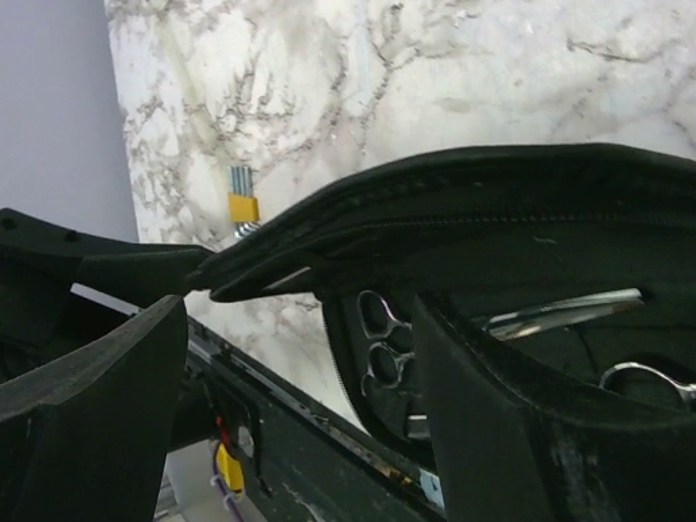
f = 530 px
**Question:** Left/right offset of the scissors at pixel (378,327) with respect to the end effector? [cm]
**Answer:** right 3.6 cm

